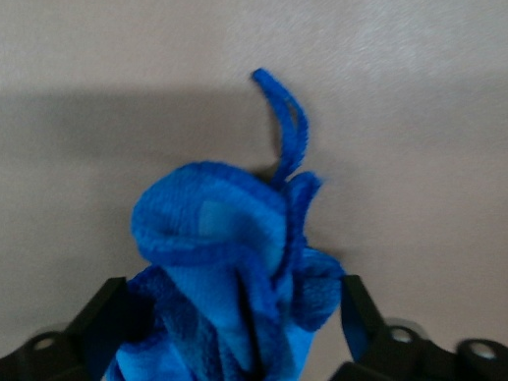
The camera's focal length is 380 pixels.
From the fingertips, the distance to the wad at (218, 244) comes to 2 inches.
